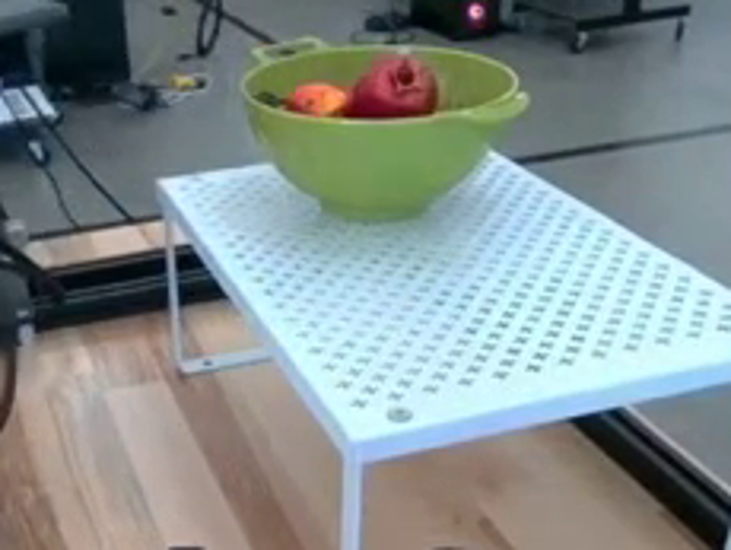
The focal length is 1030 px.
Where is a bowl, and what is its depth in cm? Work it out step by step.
Location: (370, 166)
Edge pixels: (252, 124), (490, 140)
Size in the image = sqrt((490 - 252)^2 + (140 - 124)^2) = 239 px
True size ≈ 12.4 cm
Depth = focal length * true size / size in the image = 1030 * 12.4 / 239 = 53.4 cm
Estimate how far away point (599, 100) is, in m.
4.279
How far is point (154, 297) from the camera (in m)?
0.806
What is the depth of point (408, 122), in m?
0.504
